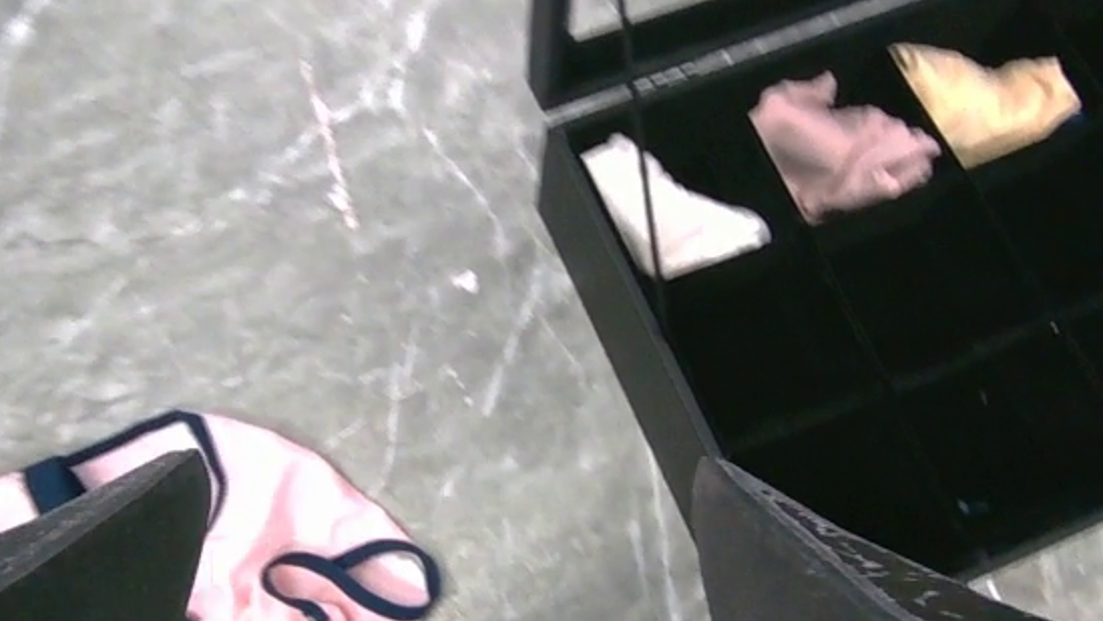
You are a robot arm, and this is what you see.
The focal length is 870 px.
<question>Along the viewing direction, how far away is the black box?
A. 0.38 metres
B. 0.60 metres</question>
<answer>A</answer>
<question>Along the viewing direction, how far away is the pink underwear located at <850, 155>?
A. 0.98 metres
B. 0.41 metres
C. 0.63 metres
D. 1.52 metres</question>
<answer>B</answer>
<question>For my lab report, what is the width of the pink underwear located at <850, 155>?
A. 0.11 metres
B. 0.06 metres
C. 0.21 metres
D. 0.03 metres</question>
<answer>B</answer>
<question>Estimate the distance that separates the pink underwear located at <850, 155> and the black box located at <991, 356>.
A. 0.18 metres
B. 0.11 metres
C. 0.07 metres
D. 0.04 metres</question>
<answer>B</answer>
